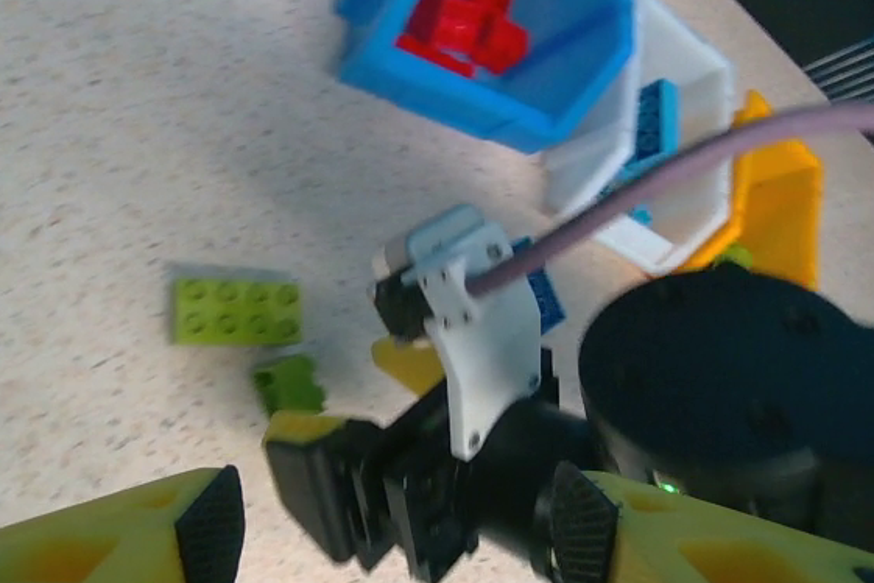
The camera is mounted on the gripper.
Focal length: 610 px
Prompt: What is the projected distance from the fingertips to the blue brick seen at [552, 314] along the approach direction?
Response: Roughly 29.2 cm.

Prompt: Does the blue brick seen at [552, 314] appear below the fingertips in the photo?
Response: No.

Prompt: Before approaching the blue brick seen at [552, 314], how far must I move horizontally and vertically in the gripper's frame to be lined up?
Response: 10.3 cm right, then 13.7 cm down.

